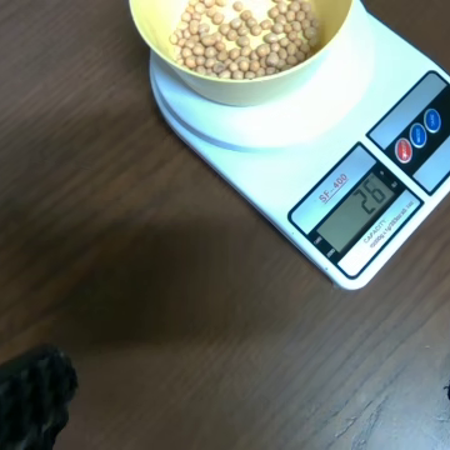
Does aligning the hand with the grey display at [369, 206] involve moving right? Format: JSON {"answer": true}
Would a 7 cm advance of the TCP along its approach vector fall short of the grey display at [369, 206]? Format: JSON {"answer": true}
